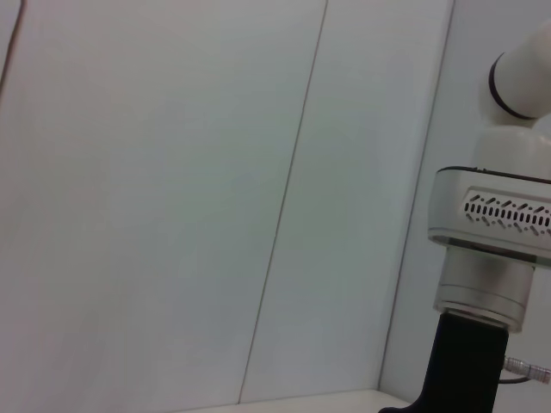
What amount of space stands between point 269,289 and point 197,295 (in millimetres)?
130

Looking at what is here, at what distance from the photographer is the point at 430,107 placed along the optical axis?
1.014 metres

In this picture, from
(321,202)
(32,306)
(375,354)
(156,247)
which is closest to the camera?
(32,306)

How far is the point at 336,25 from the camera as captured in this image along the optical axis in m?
0.771

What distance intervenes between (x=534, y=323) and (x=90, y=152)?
722 mm

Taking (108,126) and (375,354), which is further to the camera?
(375,354)

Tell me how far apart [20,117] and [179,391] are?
0.353 m

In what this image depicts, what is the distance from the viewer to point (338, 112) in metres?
0.801

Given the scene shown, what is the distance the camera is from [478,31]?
0.995 metres

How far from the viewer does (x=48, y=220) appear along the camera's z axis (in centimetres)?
48.4

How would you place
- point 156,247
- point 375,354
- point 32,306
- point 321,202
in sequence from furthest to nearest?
point 375,354 → point 321,202 → point 156,247 → point 32,306

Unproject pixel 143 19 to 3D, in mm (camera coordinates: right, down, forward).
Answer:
(-127, -192, 533)

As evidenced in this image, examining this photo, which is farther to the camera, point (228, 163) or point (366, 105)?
point (366, 105)

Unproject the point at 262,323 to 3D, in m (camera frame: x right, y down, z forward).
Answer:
(-0.010, 0.157, 0.721)

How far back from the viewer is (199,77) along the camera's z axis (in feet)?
1.950

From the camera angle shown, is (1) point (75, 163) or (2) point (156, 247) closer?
(1) point (75, 163)

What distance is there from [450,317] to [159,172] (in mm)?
327

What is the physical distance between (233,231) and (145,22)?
0.863 feet

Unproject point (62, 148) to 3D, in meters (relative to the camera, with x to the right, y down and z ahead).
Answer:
(-0.190, -0.056, 0.485)

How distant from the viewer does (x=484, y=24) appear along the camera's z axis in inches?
39.03

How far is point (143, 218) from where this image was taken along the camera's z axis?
1.831ft

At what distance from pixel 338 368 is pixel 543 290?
0.351 meters

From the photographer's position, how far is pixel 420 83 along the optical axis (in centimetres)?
97.8
